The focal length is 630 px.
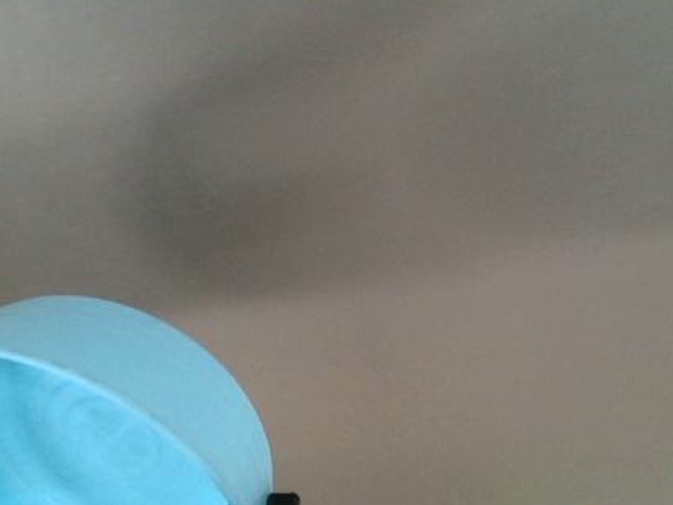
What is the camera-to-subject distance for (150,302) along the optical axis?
406mm

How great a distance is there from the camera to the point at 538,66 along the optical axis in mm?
280

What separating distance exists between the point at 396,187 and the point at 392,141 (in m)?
0.026

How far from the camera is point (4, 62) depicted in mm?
323

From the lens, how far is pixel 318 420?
0.444 m

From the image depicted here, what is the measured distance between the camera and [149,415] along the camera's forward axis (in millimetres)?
122

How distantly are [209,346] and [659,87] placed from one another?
297 mm

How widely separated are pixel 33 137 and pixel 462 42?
9.32 inches

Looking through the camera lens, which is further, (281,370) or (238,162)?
(281,370)

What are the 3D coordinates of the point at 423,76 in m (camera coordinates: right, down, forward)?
(0.039, -0.079, 0.291)

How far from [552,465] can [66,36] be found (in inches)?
15.64

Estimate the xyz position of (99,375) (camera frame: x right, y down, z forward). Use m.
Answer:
(-0.049, 0.025, 0.124)

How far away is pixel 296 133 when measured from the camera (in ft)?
1.044

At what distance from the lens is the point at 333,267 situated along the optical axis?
0.362 meters

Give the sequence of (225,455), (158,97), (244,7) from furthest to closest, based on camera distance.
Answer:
(158,97) > (244,7) > (225,455)

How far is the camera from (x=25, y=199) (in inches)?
14.76

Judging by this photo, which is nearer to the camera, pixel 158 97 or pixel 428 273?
pixel 158 97
